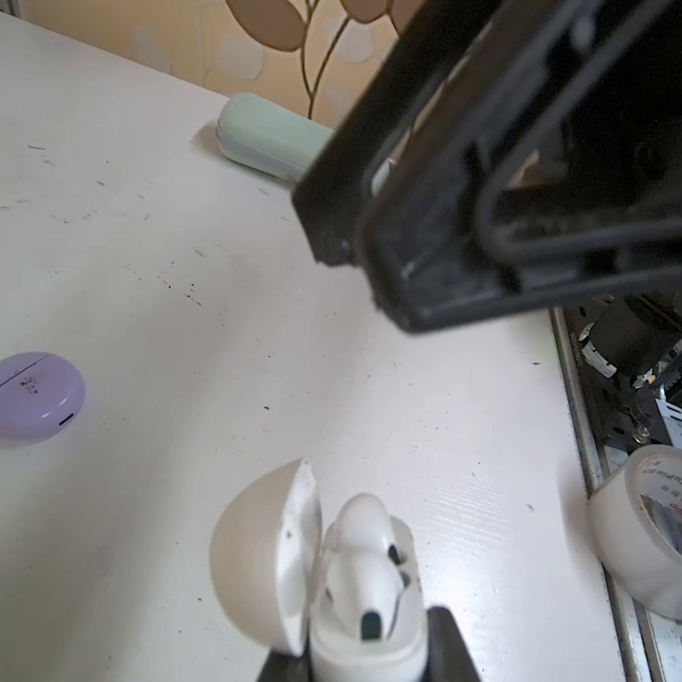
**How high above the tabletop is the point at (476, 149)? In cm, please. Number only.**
23.5

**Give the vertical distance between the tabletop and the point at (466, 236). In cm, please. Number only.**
22.7

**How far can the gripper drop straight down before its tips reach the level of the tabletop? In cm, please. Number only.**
15.3

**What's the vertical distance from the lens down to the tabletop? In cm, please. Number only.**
25.4

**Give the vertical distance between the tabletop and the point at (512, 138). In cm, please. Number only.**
23.7

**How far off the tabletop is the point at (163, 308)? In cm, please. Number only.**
0.0

